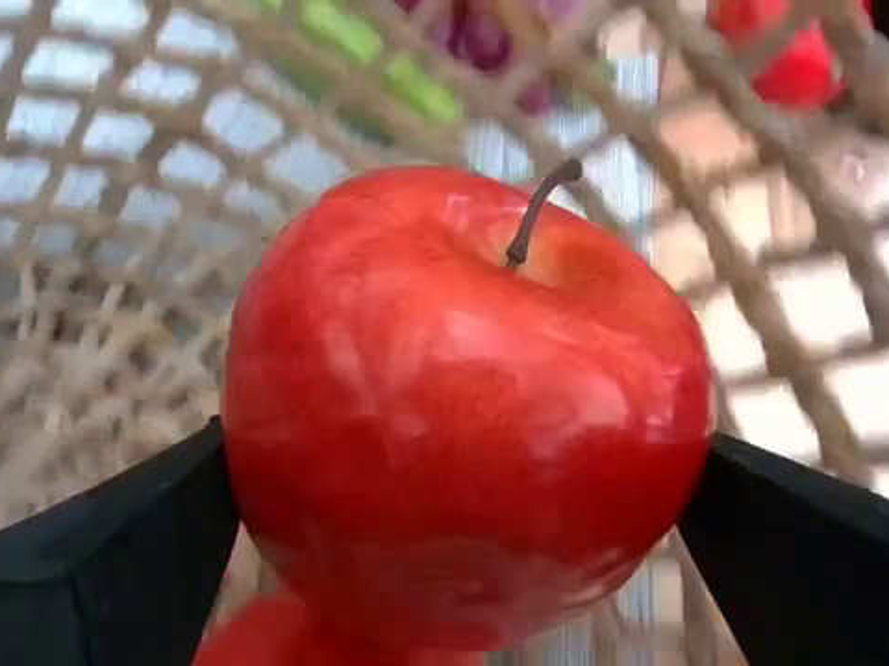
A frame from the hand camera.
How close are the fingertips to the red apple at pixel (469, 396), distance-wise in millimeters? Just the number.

35

